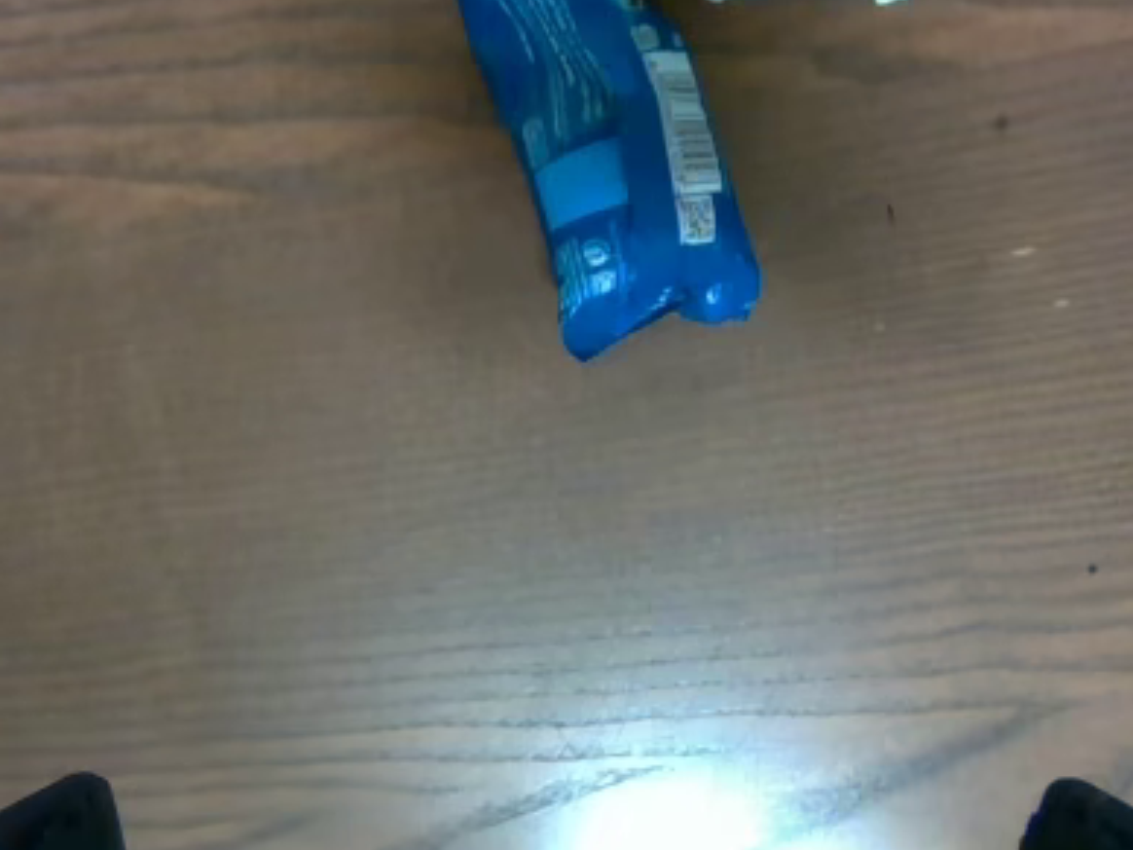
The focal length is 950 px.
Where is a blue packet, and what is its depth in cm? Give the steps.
Position in the image: (588, 68)
Edge pixels: (525, 168), (706, 111)
Apparent size = √((706 − 525)² + (168 − 111)²) = 190 px
True size ≈ 4.7 cm
Depth = focal length × true size ÷ apparent size = 950 × 4.7 ÷ 190 = 23.5 cm
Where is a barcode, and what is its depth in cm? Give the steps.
Position in the image: (670, 74)
Edge pixels: (670, 55), (701, 191)
Apparent size = √((701 − 670)² + (191 − 55)²) = 139 px
True size ≈ 3.5 cm
Depth = focal length × true size ÷ apparent size = 950 × 3.5 ÷ 139 = 23.9 cm
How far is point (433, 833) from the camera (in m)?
0.281
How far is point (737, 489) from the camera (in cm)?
27.1
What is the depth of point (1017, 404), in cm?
26.6
